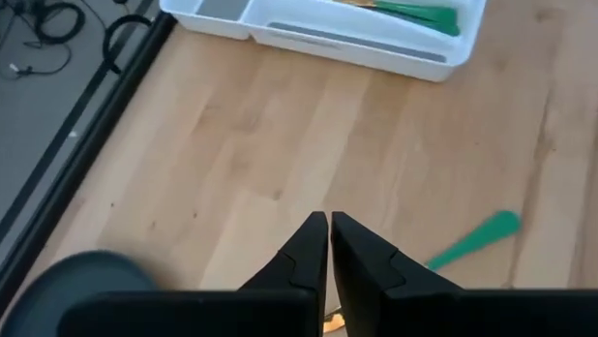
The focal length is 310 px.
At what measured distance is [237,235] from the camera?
34.2cm

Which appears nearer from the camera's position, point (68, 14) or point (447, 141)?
point (447, 141)

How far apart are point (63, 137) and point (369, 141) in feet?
5.588

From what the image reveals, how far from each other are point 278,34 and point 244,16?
0.159 ft

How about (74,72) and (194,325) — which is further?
(74,72)

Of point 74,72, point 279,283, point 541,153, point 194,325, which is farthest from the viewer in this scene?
point 74,72

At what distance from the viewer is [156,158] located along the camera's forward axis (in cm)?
39.2

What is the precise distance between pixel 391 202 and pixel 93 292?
33.5 cm

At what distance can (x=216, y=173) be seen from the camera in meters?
0.371

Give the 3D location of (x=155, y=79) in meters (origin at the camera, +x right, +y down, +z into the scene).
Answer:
(-0.198, -0.122, 0.433)

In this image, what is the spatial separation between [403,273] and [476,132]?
0.327m

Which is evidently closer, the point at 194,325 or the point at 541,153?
the point at 194,325

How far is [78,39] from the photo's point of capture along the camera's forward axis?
68.00 inches

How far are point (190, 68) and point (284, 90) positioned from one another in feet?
0.460

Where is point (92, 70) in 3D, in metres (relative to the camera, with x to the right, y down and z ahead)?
(-1.076, -0.512, 1.636)

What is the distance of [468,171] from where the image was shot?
1.060ft

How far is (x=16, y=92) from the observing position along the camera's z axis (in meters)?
1.676

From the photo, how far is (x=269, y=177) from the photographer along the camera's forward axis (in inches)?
14.11

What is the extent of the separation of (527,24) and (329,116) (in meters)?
0.259

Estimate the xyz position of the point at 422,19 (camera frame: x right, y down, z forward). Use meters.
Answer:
(0.151, -0.182, 0.382)

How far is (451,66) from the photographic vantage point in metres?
0.323

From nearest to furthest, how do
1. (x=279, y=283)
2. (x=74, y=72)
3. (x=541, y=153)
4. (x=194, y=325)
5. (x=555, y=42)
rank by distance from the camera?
1. (x=194, y=325)
2. (x=279, y=283)
3. (x=541, y=153)
4. (x=555, y=42)
5. (x=74, y=72)

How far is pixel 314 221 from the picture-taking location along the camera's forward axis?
0.096 m
